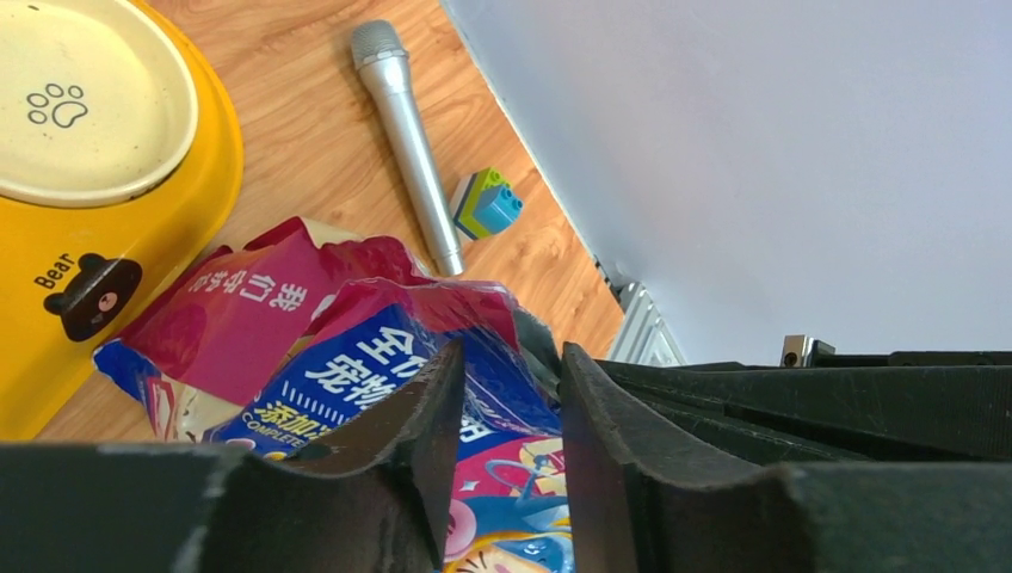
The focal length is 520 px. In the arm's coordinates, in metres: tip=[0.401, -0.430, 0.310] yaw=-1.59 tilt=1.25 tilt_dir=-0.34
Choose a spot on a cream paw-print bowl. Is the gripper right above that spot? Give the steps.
Cream paw-print bowl: pixel (96, 86)
Spot straight below the gripper: (504, 352)
Offset right in the picture ~ -0.094 m
Offset up in the picture ~ 0.165 m
Picture right, in the arm's axes = (cos(yaw), sin(yaw)) = (cos(-1.59), sin(-1.59)) = (-0.019, -1.000)
Picture up, in the arm's axes = (-sin(yaw), cos(yaw)) = (1.000, -0.019)
Move = offset right * picture right + offset up * picture up = -0.094 * (-0.019, -1.000) + 0.165 * (1.000, -0.019) = (0.167, 0.091) m
Target = tip + move = (0.401, -0.430) + (0.167, 0.091) = (0.568, -0.339) m
Distance to move = sqrt(0.167**2 + 0.091**2) = 0.190 m
Lined up (within 0.02 m)? 0.190 >= 0.02, so no
